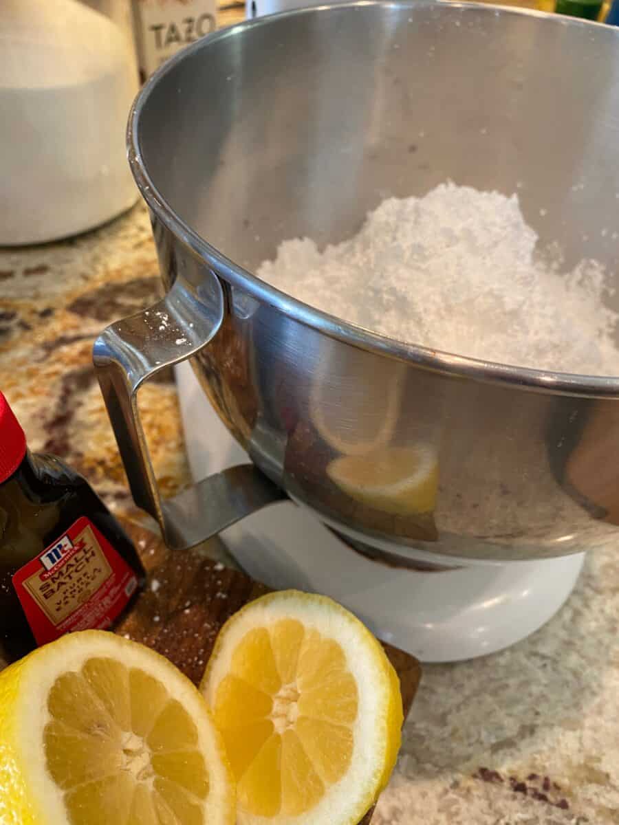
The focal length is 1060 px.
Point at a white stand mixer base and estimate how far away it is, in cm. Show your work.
Pixel: (373, 584)
Endpoints: (191, 469), (528, 634)
Size in the image = sqrt((528 - 191)^2 + (634 - 469)^2) = 375 px
Actual size: about 15.7 cm
Depth = focal length * actual size / size in the image = 1060 * 15.7 / 375 = 44.4 cm
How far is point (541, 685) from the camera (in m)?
0.435
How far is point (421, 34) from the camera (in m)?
0.507
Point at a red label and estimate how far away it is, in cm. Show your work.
Pixel: (74, 583)
Endpoints: (28, 619), (115, 552)
Size in the image = sqrt((115 - 28)^2 + (619 - 552)^2) = 110 px
Actual size: about 4.1 cm
Depth = focal length * actual size / size in the image = 1060 * 4.1 / 110 = 39.5 cm
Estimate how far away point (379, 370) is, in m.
0.310
